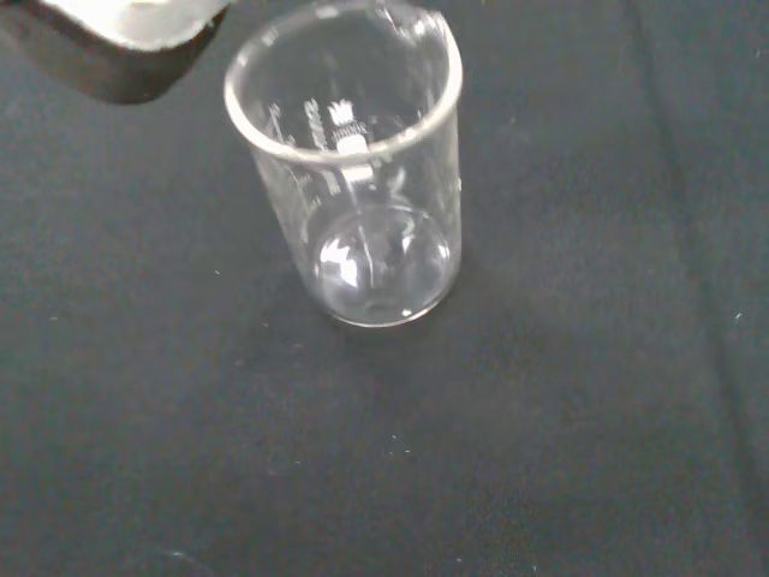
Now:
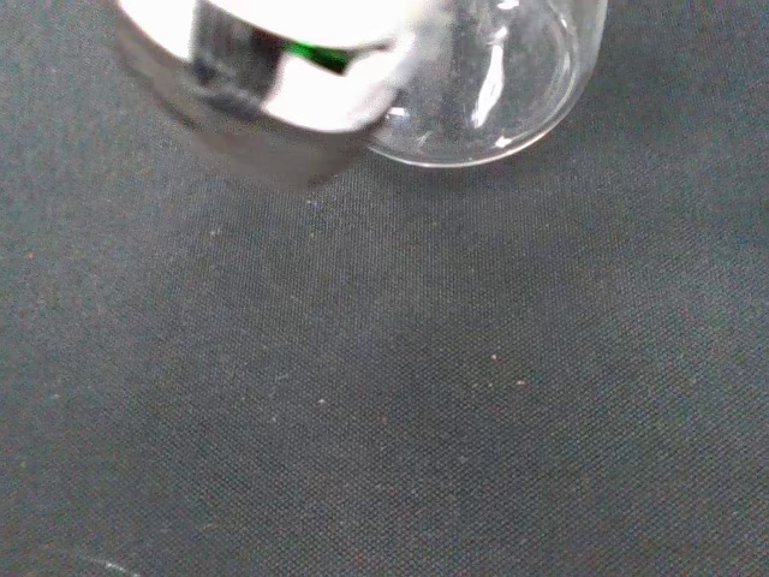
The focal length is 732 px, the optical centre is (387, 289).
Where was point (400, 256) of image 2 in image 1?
[346, 379]
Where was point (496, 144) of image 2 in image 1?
[403, 313]
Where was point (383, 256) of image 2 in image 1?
[336, 379]
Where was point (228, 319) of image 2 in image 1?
[246, 416]
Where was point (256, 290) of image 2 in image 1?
[262, 399]
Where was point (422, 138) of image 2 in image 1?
[361, 309]
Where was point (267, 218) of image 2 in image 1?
[269, 356]
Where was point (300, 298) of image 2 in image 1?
[288, 404]
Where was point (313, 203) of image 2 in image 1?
[296, 347]
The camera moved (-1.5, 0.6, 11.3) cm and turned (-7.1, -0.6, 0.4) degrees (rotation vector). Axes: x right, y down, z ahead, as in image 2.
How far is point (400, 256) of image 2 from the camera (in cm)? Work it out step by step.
Same point in image 1: (346, 379)
Lens distortion: small
Without the rotation = (346, 379) rotated by (7.1, 0.6, -0.4) degrees = (354, 288)
Parallax in x = 354 − 400 = -46 px
Pixels from centre = 354 − 387 = -33 px
Depth = (focal length × move right − pixels from centre × move ahead) ÷ parallax = (732 × (-1.5) − (-33) × 11.3) ÷ (-46) = (-1098 − (-372.9)) ÷ (-46) = -725.1 ÷ (-46) = 15.8 cm
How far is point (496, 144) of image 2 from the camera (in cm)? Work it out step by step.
Same point in image 1: (403, 313)
Lens distortion: small
Without the rotation = (403, 313) rotated by (7.1, 0.6, -0.4) degrees = (411, 222)
Parallax in x = 411 − 496 = -85 px
Pixels from centre = 411 − 387 = 24 px
Depth = (focal length × move right − pixels from centre × move ahead) ÷ parallax = (732 × (-1.5) − 24 × 11.3) ÷ (-85) = (-1098 − 271.2) ÷ (-85) = -1369.2 ÷ (-85) = 16.1 cm
